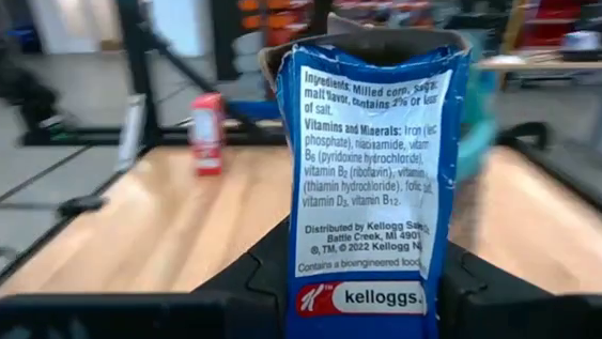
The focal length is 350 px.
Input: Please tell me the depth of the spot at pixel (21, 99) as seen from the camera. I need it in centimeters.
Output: About 67.5 cm from the camera.
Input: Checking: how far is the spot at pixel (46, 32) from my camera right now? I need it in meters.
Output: Roughly 4.383 m from the viewpoint.
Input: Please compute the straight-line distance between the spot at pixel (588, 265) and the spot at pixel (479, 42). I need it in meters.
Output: Approximately 1.977 m.
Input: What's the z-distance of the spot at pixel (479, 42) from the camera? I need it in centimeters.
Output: The depth is 199.1 cm.
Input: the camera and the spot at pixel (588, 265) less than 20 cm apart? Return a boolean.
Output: False
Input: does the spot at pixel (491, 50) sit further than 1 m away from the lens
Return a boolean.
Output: True
